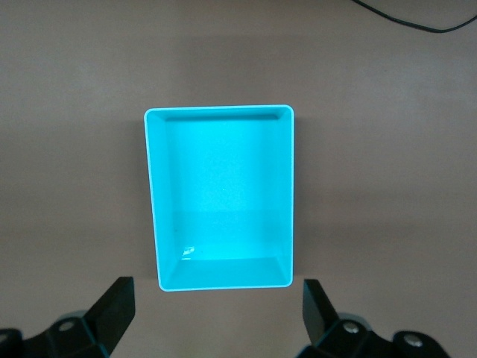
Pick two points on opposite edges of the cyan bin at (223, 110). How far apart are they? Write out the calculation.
Actual span ≈ 24.2 cm
Opposite edges: (151, 200), (294, 195)
Apparent span = √((294 − 151)² + (200 − 195)²) = 143 px
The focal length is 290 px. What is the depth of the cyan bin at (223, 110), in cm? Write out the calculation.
Distance = focal length × actual span / apparent span = 290 × 24.2 / 143 = 49.1 cm
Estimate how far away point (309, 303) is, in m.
0.133
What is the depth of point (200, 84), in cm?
55.2
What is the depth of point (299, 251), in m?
0.614
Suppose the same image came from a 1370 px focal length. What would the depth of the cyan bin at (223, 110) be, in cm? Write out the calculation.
Distance = focal length × actual span / apparent span = 1370 × 24.2 / 143 = 231.8 cm
